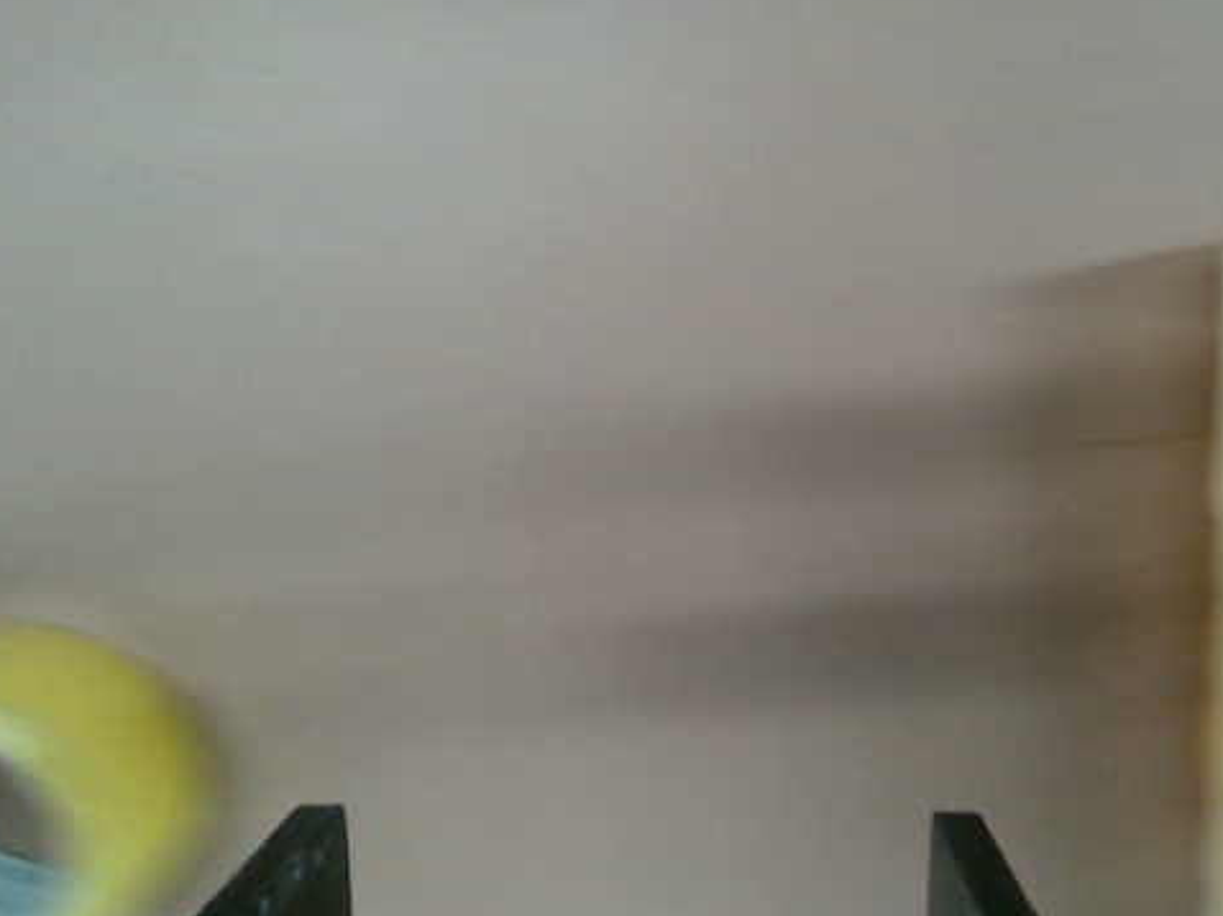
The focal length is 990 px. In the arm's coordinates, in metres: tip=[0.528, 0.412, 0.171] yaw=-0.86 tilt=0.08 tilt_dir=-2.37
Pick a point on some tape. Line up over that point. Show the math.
Tape: at (75, 720)
Spot straight below the gripper: (674, 554)
Gap right in the image ≈ -0.187 m
Gap up in the image ≈ -0.041 m
Image right, in the arm's axes = (cos(yaw), sin(yaw)) = (cos(-0.86), sin(-0.86)) = (0.652, -0.758)
Image up, in the arm's axes = (-sin(yaw), cos(yaw)) = (0.758, 0.652)
Move = gap right · image right + gap up · image up = -0.187 · (0.652, -0.758) + (-0.041) · (0.758, 0.652) = (-0.153, 0.115) m
Target = tip + move = (0.528, 0.412) + (-0.153, 0.115) = (0.375, 0.527) m
Length of the move = √((-0.153)² + 0.115²) = 0.191 m
Lined up before moving (within 0.02 m)? 0.191 ≥ 0.02, so no
